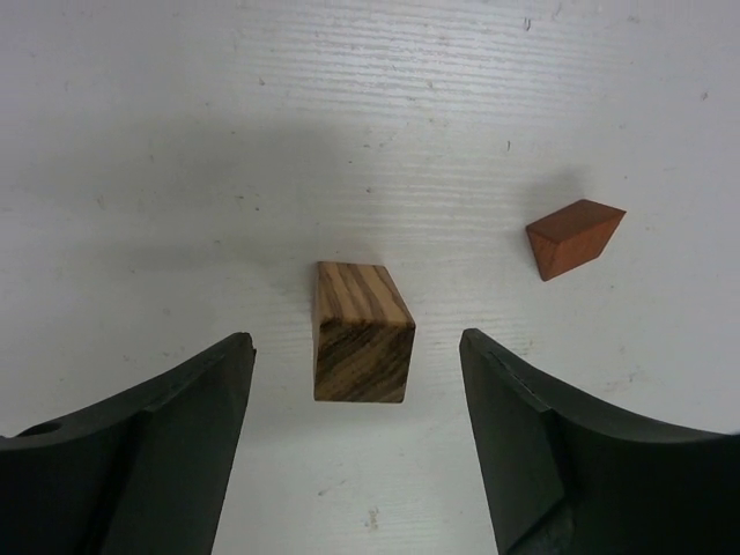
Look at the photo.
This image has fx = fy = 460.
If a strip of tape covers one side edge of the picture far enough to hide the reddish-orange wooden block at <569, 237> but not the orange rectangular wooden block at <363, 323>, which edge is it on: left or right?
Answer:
right
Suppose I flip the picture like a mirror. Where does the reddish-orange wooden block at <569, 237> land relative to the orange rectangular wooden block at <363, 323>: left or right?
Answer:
left
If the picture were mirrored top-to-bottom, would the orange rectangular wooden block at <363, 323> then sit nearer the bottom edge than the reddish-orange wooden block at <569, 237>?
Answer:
no
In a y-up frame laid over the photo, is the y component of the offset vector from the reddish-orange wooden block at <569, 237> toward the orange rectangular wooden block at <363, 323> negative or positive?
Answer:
negative
